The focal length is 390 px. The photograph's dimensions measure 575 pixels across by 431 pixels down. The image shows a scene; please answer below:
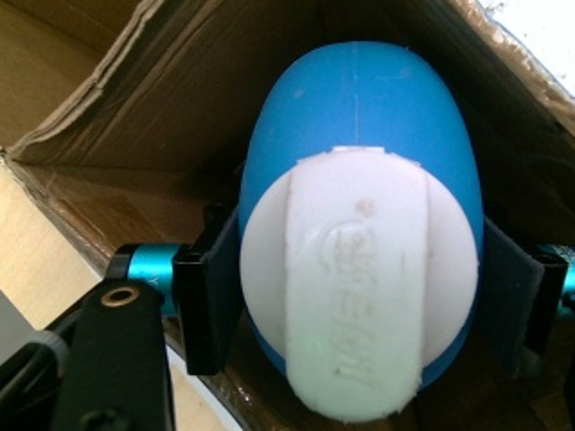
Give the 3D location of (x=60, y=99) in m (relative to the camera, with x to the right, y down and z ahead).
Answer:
(-0.075, -0.039, 0.134)

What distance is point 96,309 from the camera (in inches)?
2.61

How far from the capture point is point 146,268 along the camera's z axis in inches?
3.06

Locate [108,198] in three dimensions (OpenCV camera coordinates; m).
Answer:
(-0.050, -0.005, 0.112)

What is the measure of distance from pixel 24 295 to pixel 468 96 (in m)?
0.333

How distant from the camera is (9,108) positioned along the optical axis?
10.6 centimetres

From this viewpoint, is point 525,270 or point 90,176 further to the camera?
point 90,176

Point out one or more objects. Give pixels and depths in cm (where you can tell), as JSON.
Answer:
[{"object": "box", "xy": [115, 115], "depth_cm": 9.8}, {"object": "blue bottle", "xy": [358, 169]}]

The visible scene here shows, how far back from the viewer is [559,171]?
3.41 inches

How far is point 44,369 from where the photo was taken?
6.5cm

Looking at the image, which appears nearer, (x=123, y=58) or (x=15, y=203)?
(x=123, y=58)

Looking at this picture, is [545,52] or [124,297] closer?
[124,297]

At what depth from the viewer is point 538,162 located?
0.306 feet

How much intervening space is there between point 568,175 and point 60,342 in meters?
0.108

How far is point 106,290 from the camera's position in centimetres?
7.1

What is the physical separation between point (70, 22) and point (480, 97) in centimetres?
19.4

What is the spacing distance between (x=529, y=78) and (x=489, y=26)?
0.49 inches

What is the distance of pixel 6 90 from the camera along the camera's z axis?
0.365 ft
